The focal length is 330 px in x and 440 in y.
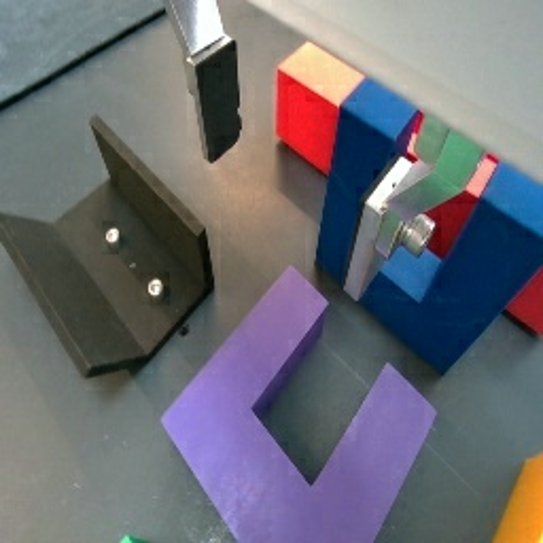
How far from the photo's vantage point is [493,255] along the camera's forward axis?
144 millimetres

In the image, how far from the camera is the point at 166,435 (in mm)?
190

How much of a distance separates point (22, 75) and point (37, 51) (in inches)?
0.94

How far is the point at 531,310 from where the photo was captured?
8.20 inches

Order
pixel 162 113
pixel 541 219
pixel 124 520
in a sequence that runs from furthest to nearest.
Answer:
pixel 162 113 > pixel 124 520 > pixel 541 219

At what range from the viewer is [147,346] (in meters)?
0.21

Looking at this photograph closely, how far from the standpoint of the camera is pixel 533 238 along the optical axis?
12.9 centimetres

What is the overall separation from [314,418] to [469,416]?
0.304ft

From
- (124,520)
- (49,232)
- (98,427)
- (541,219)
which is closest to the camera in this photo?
(541,219)

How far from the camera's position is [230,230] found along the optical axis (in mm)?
256

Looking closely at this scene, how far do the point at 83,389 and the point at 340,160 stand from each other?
0.601ft

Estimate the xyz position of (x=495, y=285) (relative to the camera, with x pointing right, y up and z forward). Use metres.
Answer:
(0.105, -0.005, 0.150)

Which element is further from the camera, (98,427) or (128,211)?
(128,211)

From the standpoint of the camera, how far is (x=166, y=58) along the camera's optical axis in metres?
0.36

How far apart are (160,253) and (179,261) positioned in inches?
0.62

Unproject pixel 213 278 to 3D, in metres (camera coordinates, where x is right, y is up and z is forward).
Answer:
(-0.036, -0.004, 0.226)

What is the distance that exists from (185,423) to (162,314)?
6.9 cm

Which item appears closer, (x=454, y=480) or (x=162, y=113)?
(x=454, y=480)

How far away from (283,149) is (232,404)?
0.19m

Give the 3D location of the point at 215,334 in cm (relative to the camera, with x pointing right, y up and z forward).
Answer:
(-3.3, -3.1, 21.8)

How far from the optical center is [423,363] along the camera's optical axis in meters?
0.21

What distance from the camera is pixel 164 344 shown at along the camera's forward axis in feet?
0.70

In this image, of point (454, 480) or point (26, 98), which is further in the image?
point (26, 98)
